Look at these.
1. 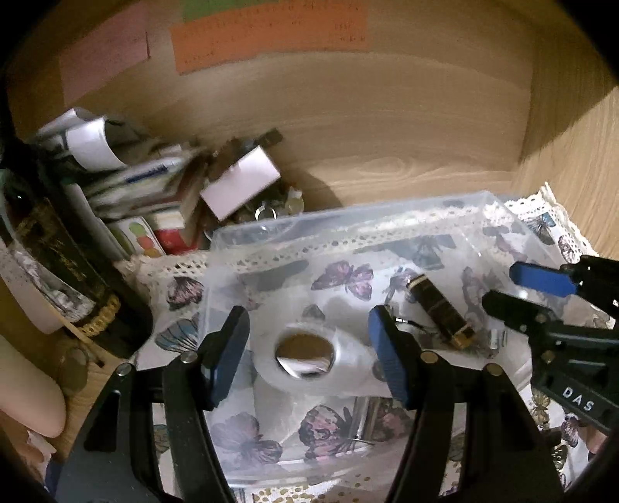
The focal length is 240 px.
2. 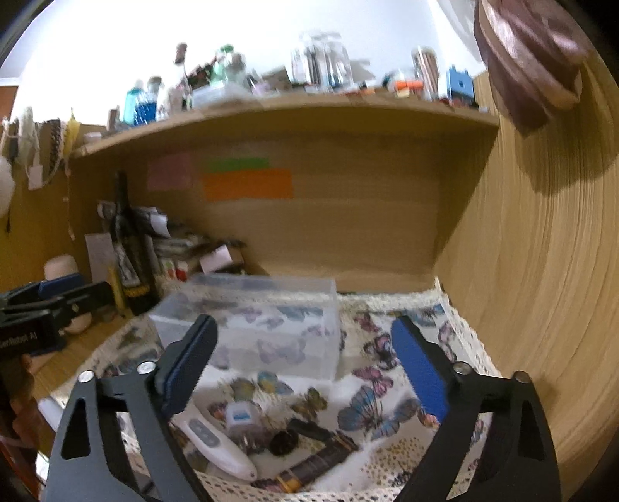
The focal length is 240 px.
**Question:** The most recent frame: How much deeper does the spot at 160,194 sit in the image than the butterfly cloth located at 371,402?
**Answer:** From the camera, the spot at 160,194 is more distant than the butterfly cloth located at 371,402 by 27.5 cm.

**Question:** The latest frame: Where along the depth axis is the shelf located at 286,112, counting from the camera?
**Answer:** The depth of the shelf located at 286,112 is 26.1 cm.

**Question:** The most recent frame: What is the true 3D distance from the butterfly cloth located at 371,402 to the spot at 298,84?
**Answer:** The butterfly cloth located at 371,402 and the spot at 298,84 are 39.5 cm apart.

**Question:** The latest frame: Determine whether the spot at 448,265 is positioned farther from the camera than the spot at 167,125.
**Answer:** yes

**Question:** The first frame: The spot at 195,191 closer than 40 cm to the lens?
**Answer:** yes

